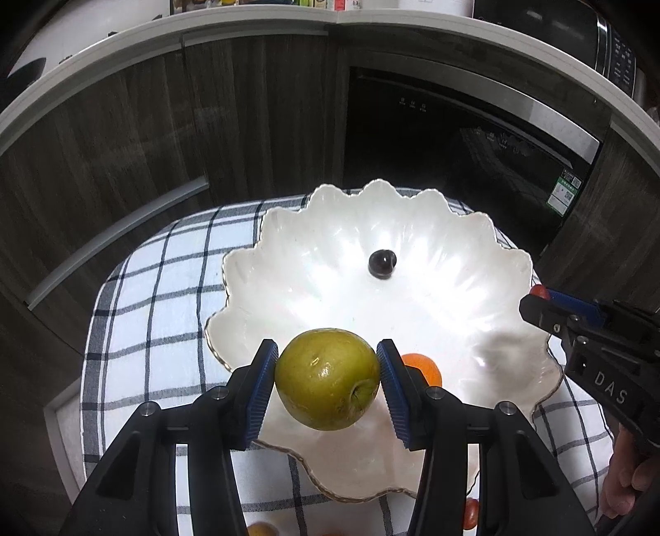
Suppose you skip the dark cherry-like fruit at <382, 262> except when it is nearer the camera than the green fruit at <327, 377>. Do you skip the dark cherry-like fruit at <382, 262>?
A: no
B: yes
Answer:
B: yes
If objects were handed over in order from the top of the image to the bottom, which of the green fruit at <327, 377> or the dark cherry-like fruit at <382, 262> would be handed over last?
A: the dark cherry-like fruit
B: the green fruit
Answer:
B: the green fruit
